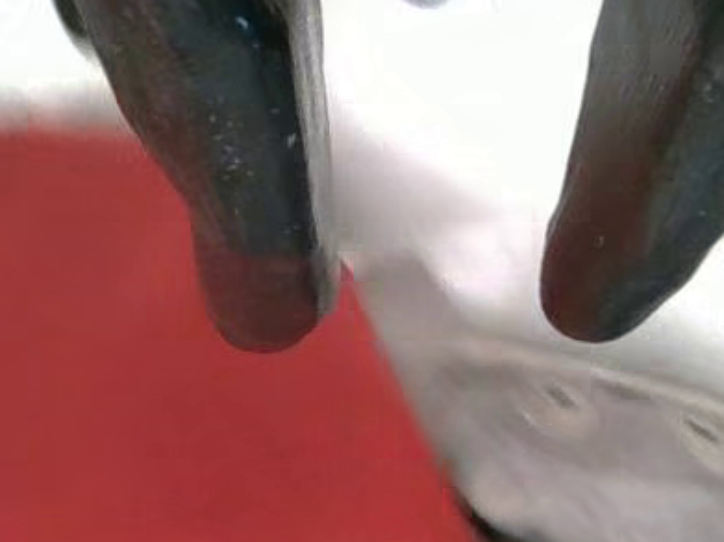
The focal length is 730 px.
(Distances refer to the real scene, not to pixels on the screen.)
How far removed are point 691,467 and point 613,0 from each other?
55.1 centimetres

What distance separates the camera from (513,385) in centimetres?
60.8

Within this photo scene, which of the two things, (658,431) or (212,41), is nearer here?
(212,41)

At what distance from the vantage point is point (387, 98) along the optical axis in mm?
672

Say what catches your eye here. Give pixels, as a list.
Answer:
- red pillow (71,478)

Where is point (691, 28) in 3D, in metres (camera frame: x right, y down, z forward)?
(0.026, -0.019, 0.059)

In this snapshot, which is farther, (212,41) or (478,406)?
(478,406)

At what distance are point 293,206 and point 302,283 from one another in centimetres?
1.6

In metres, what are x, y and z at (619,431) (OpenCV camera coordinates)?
(0.205, 0.129, 0.566)

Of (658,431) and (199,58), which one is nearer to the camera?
(199,58)

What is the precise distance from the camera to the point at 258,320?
3.51 inches

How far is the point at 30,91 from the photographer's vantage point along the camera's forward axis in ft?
2.28

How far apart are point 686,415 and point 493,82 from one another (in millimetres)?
333

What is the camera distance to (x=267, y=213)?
67 millimetres

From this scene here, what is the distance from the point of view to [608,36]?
79 mm

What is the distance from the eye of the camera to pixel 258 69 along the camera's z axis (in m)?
0.06

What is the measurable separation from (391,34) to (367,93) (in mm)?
55

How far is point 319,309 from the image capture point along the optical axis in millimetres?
91
